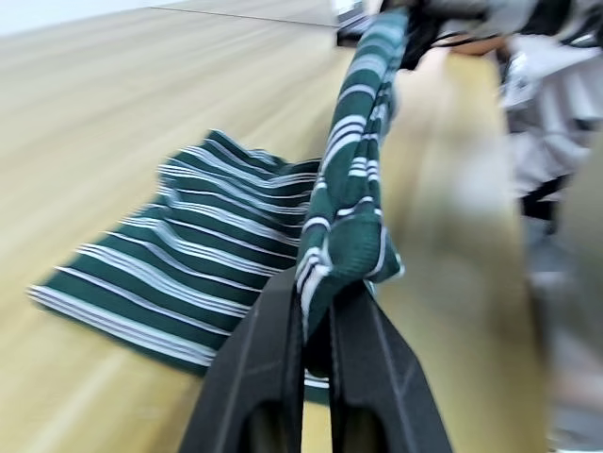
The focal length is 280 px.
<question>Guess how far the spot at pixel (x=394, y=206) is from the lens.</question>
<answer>283 mm, roughly.</answer>
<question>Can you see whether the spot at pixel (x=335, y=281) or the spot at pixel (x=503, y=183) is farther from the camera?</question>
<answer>The spot at pixel (x=503, y=183) is deeper.</answer>
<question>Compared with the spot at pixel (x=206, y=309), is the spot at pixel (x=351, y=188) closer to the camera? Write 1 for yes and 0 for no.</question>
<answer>1</answer>
